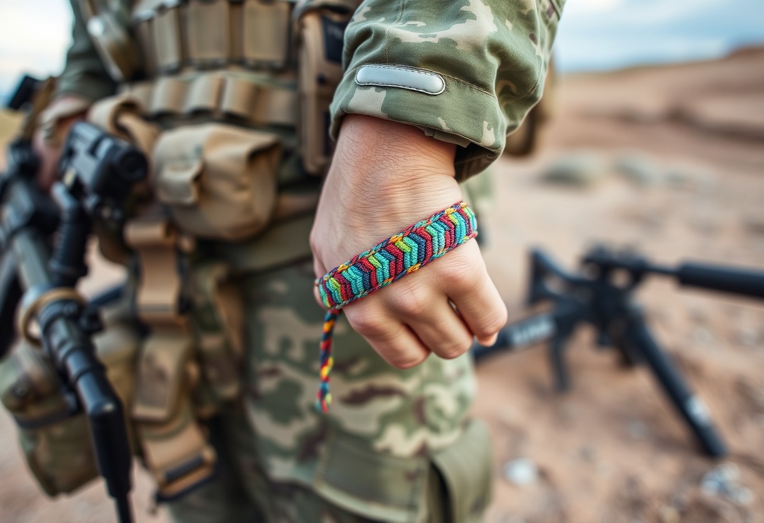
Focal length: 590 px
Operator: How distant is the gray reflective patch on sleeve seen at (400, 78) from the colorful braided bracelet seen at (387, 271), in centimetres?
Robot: About 9.2 centimetres, straight-line.
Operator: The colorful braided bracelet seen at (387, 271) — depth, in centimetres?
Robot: 28.4 centimetres.
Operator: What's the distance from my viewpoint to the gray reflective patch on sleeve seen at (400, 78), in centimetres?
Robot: It's roughly 28.1 centimetres from the lens.
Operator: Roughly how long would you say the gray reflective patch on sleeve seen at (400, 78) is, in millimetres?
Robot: Best guess, 43 millimetres.
